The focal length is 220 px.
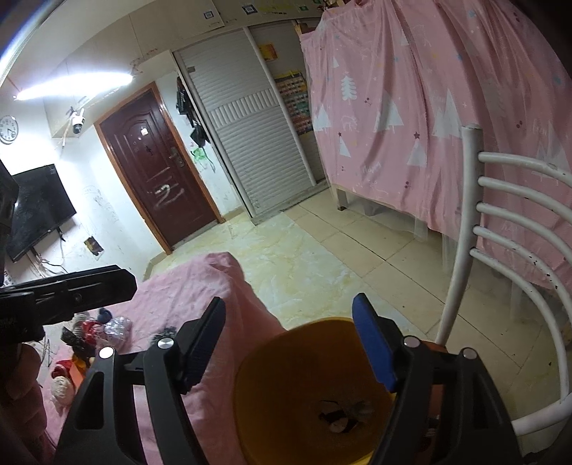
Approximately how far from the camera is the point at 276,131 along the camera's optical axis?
6.305 ft

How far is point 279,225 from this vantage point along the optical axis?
203.5cm

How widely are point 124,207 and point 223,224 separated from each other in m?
1.32

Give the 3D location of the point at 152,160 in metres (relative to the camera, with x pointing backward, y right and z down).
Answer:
(-2.100, -1.602, -0.997)

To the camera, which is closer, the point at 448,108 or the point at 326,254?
the point at 448,108

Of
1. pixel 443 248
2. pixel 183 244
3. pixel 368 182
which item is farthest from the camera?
pixel 183 244

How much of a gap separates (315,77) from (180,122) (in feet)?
5.38

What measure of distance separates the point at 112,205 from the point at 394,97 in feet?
9.72

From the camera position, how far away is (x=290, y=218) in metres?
2.07

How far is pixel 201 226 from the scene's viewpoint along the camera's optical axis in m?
2.66

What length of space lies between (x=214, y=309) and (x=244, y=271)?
1.59 m

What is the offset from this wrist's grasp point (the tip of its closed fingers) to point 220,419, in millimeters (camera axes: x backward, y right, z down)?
(-16, -62, 123)

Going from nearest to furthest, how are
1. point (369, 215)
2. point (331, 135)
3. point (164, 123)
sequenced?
point (331, 135) < point (369, 215) < point (164, 123)

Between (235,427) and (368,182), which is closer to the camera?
(235,427)

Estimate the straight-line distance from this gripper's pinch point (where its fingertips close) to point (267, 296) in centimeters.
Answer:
125.8

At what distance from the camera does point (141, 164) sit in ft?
6.76

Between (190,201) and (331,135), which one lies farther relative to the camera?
(190,201)

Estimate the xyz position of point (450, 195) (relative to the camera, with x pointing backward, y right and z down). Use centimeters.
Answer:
(-75.3, 71.6, -21.5)

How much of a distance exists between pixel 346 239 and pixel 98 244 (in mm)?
2242

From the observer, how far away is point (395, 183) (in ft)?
3.52

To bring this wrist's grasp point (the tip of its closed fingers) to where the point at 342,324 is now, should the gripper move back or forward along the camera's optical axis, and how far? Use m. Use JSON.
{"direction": "forward", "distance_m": 0.163}

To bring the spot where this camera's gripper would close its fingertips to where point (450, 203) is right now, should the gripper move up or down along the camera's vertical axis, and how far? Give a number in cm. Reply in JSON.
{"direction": "up", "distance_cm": 21.8}

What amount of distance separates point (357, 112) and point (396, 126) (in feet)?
0.95

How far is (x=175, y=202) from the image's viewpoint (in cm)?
241.9

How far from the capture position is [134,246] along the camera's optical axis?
2.29 meters

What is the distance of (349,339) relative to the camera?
0.999 ft

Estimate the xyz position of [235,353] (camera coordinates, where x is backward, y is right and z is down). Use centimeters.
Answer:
(-22.8, -6.0, 12.7)
